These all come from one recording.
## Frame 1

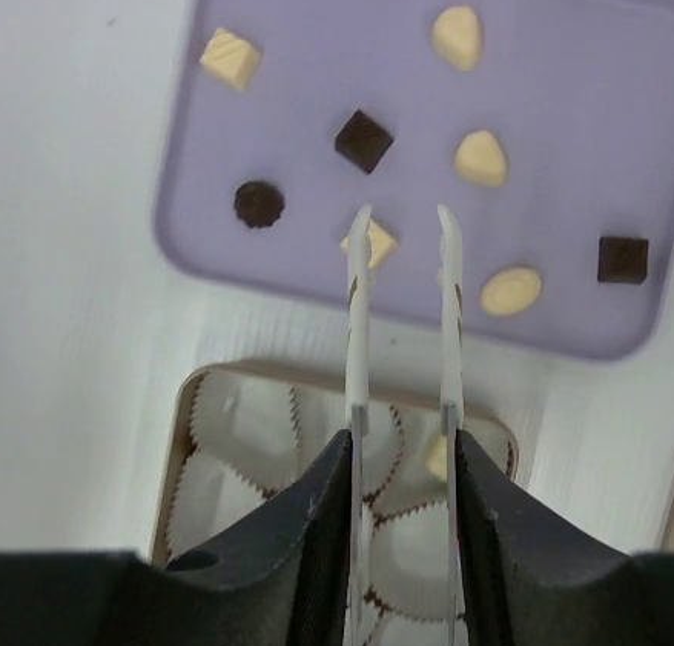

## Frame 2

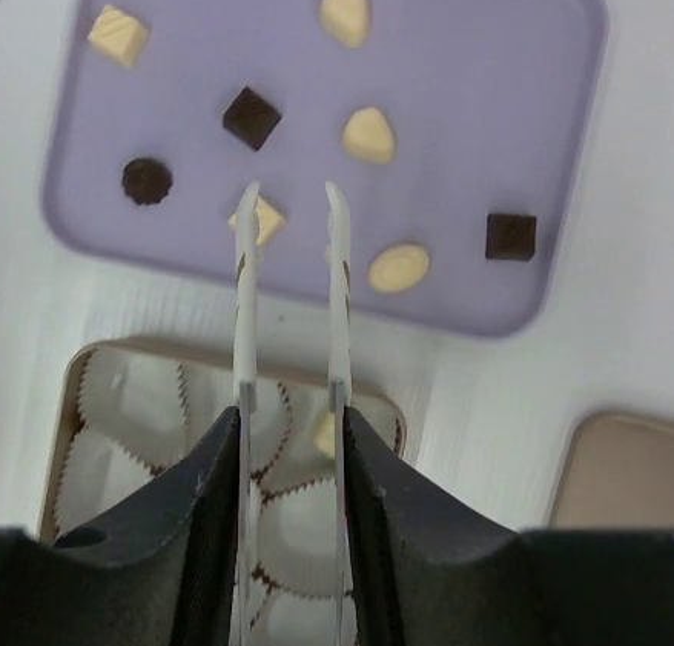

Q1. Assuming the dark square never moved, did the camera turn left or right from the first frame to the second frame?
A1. Right.

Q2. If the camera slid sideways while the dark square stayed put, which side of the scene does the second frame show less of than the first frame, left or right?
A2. Left.

